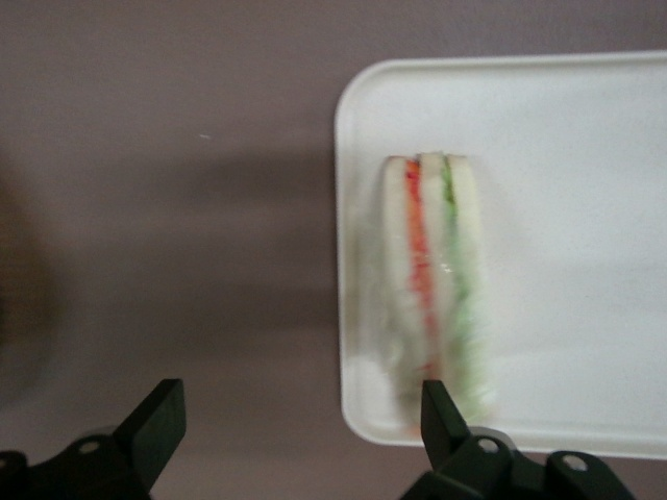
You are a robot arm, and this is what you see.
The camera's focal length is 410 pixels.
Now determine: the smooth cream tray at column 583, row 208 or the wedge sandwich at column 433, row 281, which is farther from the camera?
The smooth cream tray.

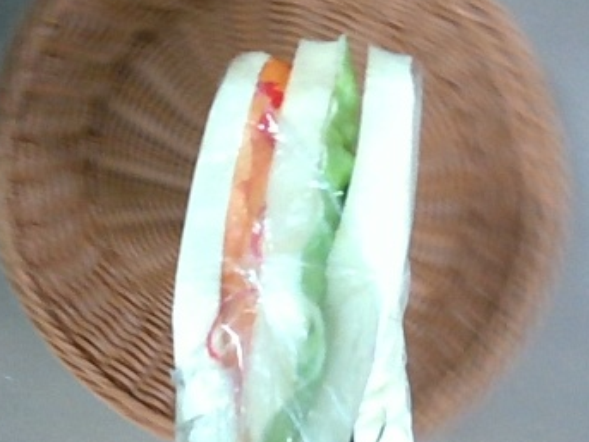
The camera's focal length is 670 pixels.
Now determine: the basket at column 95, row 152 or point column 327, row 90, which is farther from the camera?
The basket at column 95, row 152.

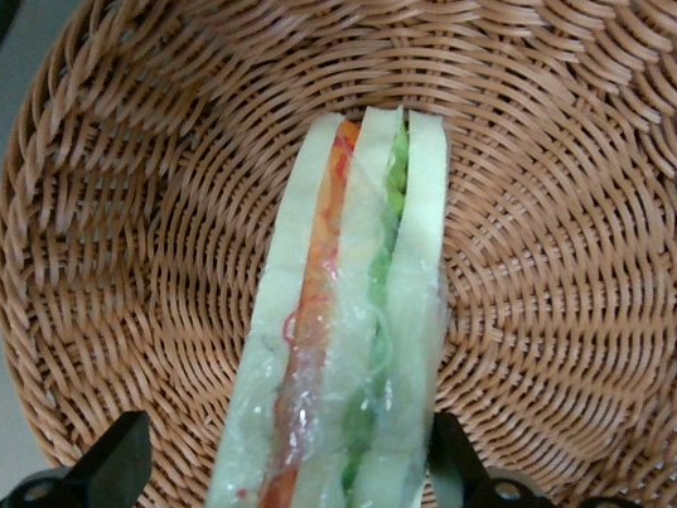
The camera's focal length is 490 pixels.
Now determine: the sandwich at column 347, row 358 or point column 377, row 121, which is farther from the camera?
Point column 377, row 121.

